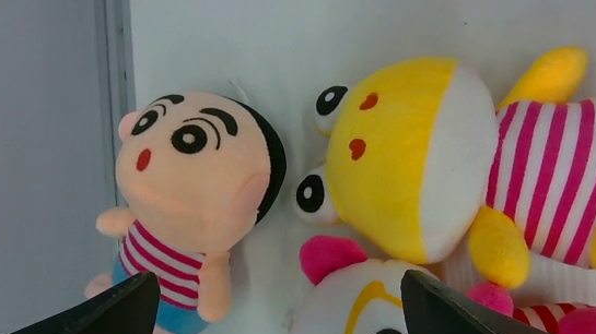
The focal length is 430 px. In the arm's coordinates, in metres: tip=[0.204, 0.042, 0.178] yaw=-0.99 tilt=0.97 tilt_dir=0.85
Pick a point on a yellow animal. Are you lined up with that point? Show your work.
Yellow animal: pixel (431, 166)
Spot straight below the gripper: (342, 269)
Error right in the picture ≈ 0.049 m
Error up in the picture ≈ 0.051 m
Picture right, in the arm's axes = (cos(yaw), sin(yaw)) = (cos(-0.99), sin(-0.99)) = (0.549, -0.836)
Picture up, in the arm's axes = (-sin(yaw), cos(yaw)) = (0.836, 0.549)
Move = error right · picture right + error up · picture up = 0.049 · (0.549, -0.836) + 0.051 · (0.836, 0.549) = (0.070, -0.013) m
Target = tip + move = (0.204, 0.042) + (0.070, -0.013) = (0.274, 0.029) m
Distance to move = √(0.070² + (-0.013)²) = 0.071 m
Lined up (within 0.02 m)? 0.071 ≥ 0.02, so no
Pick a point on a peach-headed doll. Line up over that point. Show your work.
Peach-headed doll: pixel (200, 167)
Spot straight below the gripper: (342, 269)
Error right in the picture ≈ -0.077 m
Error up in the picture ≈ 0.059 m
Picture right, in the arm's axes = (cos(yaw), sin(yaw)) = (cos(-0.99), sin(-0.99)) = (0.549, -0.836)
Picture up, in the arm's axes = (-sin(yaw), cos(yaw)) = (0.836, 0.549)
Move = error right · picture right + error up · picture up = -0.077 · (0.549, -0.836) + 0.059 · (0.836, 0.549) = (0.007, 0.097) m
Target = tip + move = (0.204, 0.042) + (0.007, 0.097) = (0.211, 0.139) m
Distance to move = √(0.007² + 0.097²) = 0.097 m
Lined up to begin with (within 0.02 m)? 0.097 ≥ 0.02, so no
